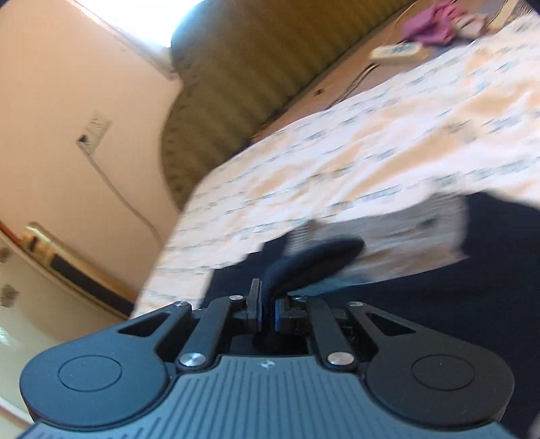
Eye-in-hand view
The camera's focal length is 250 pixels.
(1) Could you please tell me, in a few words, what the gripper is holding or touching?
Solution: A fold of dark navy fabric
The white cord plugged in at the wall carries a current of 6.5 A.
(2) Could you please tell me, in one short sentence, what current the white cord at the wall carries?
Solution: The white cord at the wall carries a current of 6.5 A.
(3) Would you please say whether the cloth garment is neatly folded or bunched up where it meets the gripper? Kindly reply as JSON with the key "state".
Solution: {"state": "bunched up"}
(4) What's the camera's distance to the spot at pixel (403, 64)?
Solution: about 18.6 in
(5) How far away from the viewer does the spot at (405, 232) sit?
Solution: about 8.1 in
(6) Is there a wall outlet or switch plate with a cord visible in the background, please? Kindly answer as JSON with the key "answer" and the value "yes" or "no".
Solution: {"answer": "yes"}
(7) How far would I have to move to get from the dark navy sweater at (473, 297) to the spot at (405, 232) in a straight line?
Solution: about 3.6 in
